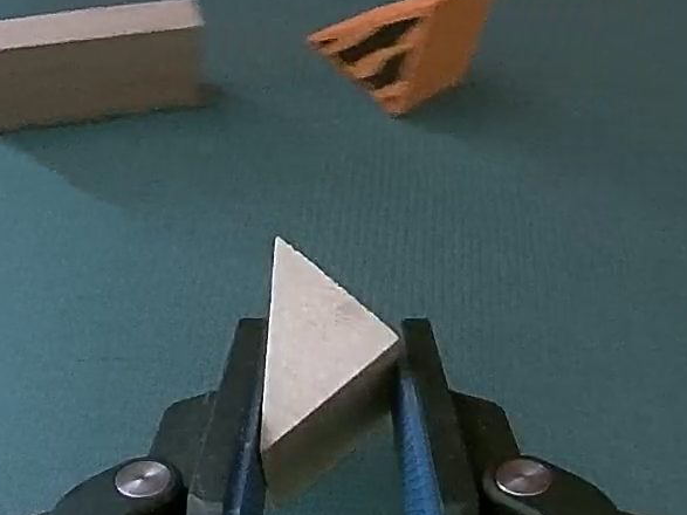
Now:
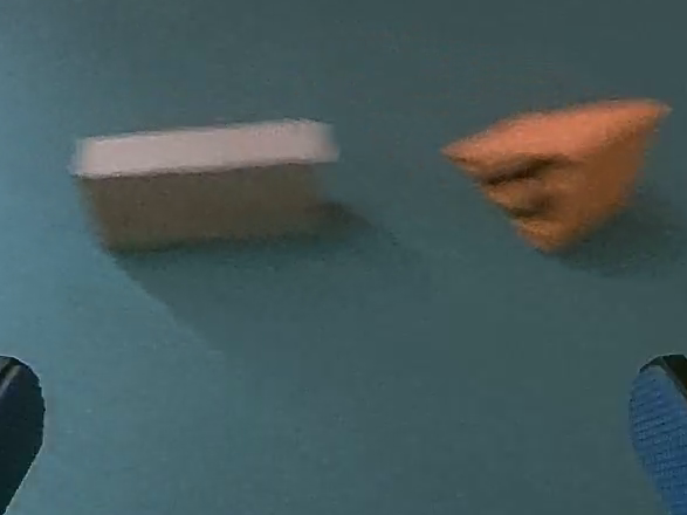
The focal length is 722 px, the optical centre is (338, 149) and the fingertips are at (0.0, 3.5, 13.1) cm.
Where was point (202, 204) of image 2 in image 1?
[93, 79]
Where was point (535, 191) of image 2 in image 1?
[389, 57]
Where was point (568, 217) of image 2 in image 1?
[421, 78]
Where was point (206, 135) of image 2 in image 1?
[97, 13]
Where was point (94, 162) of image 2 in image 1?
out of view
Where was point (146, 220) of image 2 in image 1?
[40, 99]
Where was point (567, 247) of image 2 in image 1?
[420, 111]
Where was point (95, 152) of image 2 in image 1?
out of view
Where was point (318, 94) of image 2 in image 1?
out of view
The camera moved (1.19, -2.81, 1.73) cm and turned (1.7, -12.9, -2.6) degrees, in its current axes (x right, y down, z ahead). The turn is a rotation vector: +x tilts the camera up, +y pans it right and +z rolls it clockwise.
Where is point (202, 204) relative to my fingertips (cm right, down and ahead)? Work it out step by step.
In image 1: (93, 79)
Lens distortion: small
With the camera's turn undone = (93, 79) rotated by (-1.7, 12.9, 2.6) degrees = (267, 97)
Parallax in y = 97 - 204 = -107 px
Pixels from centre = 97 - 149 = -52 px
Depth = (focal length * move down - pixels from centre * move ahead) / parallax = (722 * (-2.81) - (-52) * 1.73) / (-107) = (-2028.82 - (-89.96)) / (-107) = -1938.86 / (-107) = 18.1 cm
Right of the camera = (x - centre x) * depth / focal length = (202 - 338) * 18.1 / 722 = -3.4 cm
Down from the camera = (y - centre y) * depth / focal length = (204 - 149) * 18.1 / 722 = 1.4 cm
Offset = (right, down, depth) - fingertips = (-3.4, 1.4, 18.1) - (0.0, 3.5, 13.1) = (-3.4, -2.1, 5.0) cm
If I closed now, would that point be between the fingertips? no
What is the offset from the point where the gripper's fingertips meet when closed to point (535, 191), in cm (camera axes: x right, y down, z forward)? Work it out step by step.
In image 1: (389, 57)
Lens distortion: small
With the camera's turn undone = (389, 57) rotated by (-1.7, 12.9, 2.6) degrees = (561, 82)
Parallax in y = 82 - 191 = -109 px
Pixels from centre = 82 - 149 = -67 px
Depth = (focal length * move down - pixels from centre * move ahead) / parallax = (722 * (-2.81) - (-67) * 1.73) / (-109) = (-2028.82 - (-115.91)) / (-109) = -1912.91 / (-109) = 17.5 cm
Right of the camera = (x - centre x) * depth / focal length = (535 - 338) * 17.5 / 722 = 4.8 cm
Down from the camera = (y - centre y) * depth / focal length = (191 - 149) * 17.5 / 722 = 1.0 cm
Offset = (right, down, depth) - fingertips = (4.8, 1.0, 17.5) - (0.0, 3.5, 13.1) = (4.8, -2.5, 4.4) cm
If I closed now, would that point be between the fingertips? no
